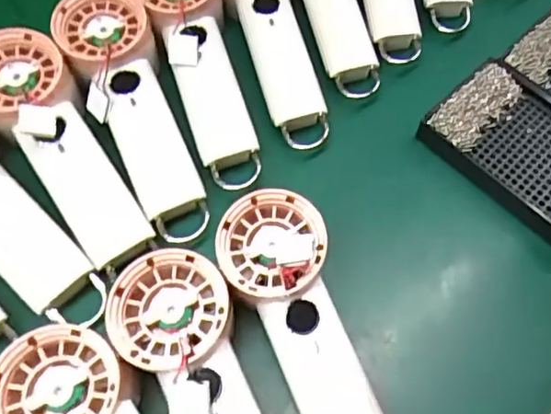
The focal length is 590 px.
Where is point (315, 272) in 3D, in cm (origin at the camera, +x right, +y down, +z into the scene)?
(2.3, 3.7, 34.3)

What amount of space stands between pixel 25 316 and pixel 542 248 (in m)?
0.341

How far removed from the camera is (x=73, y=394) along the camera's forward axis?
0.331 meters

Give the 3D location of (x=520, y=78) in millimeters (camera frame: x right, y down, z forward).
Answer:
(193, -101, 438)

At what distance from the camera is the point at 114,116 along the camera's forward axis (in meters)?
0.420

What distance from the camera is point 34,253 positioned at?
15.68 inches

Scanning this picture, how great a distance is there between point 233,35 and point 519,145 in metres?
0.233

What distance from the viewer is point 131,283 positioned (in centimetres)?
34.0

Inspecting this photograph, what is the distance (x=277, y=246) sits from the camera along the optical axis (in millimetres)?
354

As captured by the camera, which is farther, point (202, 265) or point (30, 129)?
point (30, 129)

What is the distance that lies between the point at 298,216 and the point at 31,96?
199 millimetres

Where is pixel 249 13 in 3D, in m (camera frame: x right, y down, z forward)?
(-0.020, -0.150, 0.452)

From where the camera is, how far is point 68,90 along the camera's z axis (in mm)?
429

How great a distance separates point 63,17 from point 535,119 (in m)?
0.352

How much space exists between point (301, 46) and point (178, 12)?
0.093 meters

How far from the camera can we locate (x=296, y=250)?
0.351 m

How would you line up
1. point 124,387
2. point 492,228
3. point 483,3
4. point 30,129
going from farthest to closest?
point 483,3 → point 492,228 → point 30,129 → point 124,387

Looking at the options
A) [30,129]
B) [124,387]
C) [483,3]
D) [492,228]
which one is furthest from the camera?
[483,3]

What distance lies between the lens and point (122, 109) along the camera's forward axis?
1.377 feet

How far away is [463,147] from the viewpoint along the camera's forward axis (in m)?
0.416

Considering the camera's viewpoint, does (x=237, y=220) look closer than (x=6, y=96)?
Yes

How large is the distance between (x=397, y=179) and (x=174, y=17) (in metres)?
0.207

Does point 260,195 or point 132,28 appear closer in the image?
point 260,195
